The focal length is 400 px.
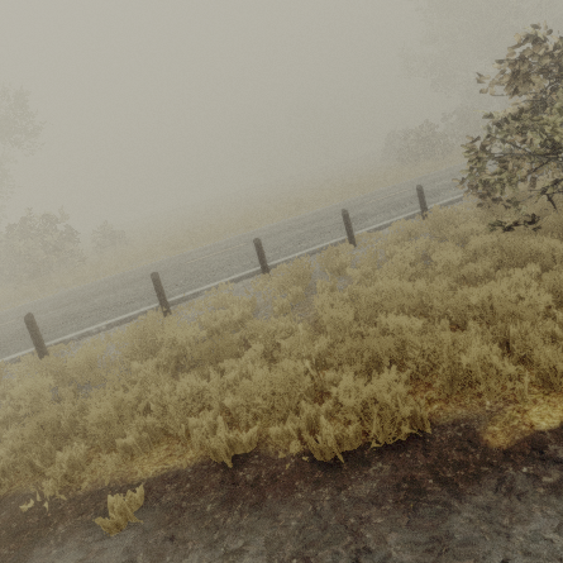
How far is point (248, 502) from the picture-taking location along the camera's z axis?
13.0ft

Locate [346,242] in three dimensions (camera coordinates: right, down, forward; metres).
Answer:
(1.80, -1.14, 11.22)

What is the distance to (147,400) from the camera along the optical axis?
18.0 feet

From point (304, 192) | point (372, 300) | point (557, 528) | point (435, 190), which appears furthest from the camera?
point (304, 192)

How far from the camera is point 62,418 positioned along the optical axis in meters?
5.71

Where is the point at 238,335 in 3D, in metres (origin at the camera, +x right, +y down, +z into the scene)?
(-0.72, 0.88, 6.98)

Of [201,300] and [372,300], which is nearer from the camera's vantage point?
[372,300]

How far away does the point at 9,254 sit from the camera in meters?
19.6

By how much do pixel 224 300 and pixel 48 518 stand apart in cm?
510

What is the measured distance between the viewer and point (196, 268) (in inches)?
492

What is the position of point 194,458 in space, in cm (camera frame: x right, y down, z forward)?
(-97, 193, 474)

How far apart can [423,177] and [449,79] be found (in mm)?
22264

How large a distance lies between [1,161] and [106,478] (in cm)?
2773

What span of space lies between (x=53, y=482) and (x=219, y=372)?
7.11ft

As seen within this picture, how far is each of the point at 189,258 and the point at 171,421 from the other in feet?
33.0

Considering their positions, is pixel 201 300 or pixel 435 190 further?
pixel 435 190

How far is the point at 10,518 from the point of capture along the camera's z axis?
15.4 feet

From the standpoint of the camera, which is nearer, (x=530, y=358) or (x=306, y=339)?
(x=530, y=358)

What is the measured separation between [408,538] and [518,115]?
6.98m

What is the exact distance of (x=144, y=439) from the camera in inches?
200

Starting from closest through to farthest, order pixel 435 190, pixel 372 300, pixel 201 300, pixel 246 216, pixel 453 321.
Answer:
pixel 453 321
pixel 372 300
pixel 201 300
pixel 435 190
pixel 246 216

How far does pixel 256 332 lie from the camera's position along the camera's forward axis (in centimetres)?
644

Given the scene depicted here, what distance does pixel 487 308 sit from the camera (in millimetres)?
5464
